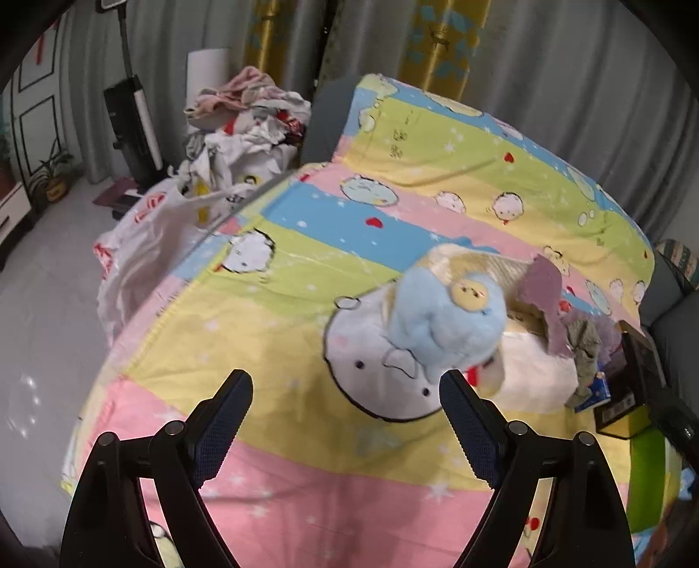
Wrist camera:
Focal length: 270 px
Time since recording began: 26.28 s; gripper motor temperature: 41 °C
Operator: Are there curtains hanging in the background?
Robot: Yes, there are curtains hanging in the background.
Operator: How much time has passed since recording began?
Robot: 26.28 s have passed since recording began.
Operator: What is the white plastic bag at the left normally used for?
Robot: Carrying items
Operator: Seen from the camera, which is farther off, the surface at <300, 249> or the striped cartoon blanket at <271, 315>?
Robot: the surface at <300, 249>
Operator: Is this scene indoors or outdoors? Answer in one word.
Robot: Indoors
